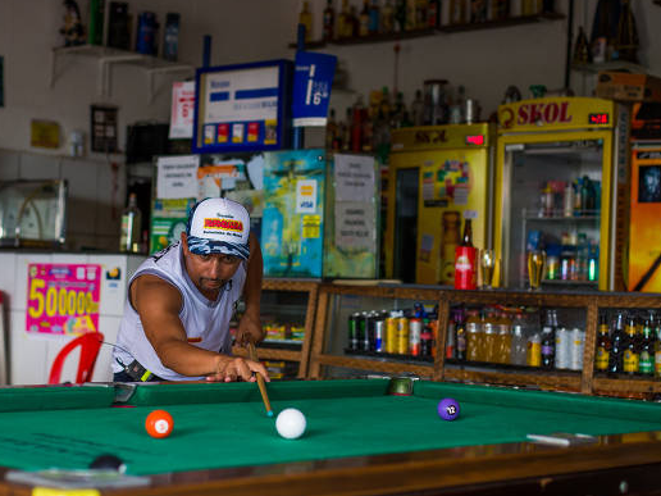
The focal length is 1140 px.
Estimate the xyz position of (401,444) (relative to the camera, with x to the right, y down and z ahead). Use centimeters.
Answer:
(14, 40, 232)

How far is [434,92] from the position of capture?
853 centimetres

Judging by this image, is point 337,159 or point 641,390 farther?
point 337,159

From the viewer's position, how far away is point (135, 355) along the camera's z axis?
13.0 ft

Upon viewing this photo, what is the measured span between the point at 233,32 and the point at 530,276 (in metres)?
4.71

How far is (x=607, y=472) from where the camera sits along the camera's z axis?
2.38m

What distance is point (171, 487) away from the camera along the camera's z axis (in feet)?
5.45

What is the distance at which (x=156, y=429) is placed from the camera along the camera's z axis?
2262mm

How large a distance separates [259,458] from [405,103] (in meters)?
7.43

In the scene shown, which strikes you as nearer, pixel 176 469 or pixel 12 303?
pixel 176 469

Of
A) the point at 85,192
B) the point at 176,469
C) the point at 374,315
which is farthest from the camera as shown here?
the point at 85,192

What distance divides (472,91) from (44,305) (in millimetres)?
3976

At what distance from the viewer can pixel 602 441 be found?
2.40 m

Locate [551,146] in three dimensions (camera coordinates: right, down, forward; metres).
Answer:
(1.39, -0.64, 7.23)

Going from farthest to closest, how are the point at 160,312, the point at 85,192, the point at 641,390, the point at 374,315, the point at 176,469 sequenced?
the point at 85,192, the point at 374,315, the point at 641,390, the point at 160,312, the point at 176,469

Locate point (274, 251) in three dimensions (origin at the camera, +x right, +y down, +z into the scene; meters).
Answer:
(-0.30, 0.02, 6.11)

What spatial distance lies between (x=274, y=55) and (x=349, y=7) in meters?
0.78

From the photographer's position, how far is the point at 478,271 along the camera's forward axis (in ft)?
19.7

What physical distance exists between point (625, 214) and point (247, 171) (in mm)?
2346

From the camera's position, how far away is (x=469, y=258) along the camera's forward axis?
5642 millimetres

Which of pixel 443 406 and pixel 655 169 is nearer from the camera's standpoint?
pixel 443 406

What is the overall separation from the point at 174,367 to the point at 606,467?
1472 millimetres

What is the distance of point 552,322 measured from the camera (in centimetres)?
536
